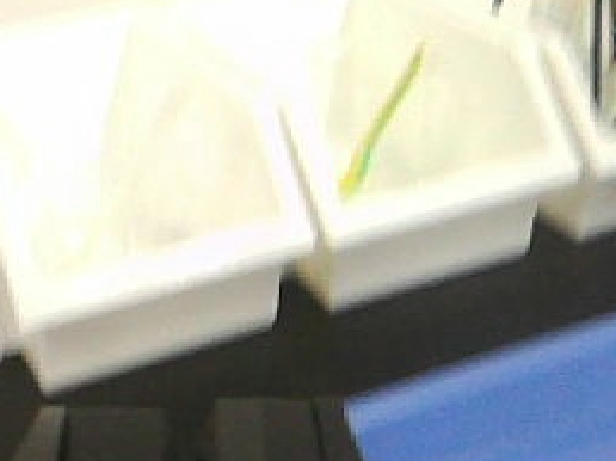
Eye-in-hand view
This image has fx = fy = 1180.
the spot at pixel (x=280, y=240) vs the spot at pixel (x=421, y=108) farther = the spot at pixel (x=421, y=108)
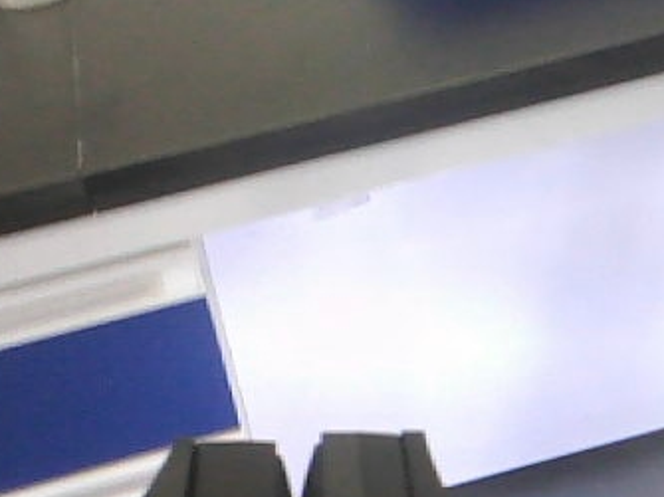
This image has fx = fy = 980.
the spot at pixel (x=232, y=482) vs the spot at pixel (x=371, y=397) farther = the spot at pixel (x=371, y=397)
